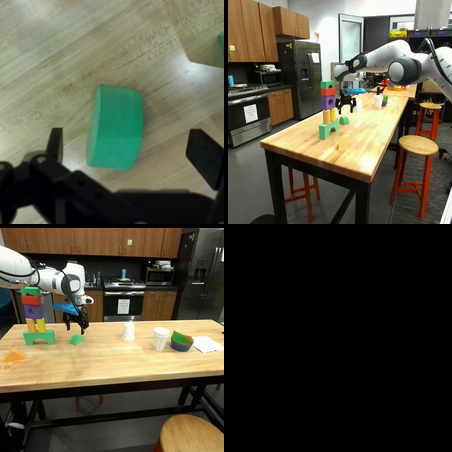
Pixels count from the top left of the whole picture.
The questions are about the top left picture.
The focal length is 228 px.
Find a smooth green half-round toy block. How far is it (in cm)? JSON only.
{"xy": [118, 129], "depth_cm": 18.4}
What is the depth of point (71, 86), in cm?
23.4
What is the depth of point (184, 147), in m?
0.24
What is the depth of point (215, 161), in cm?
12.7
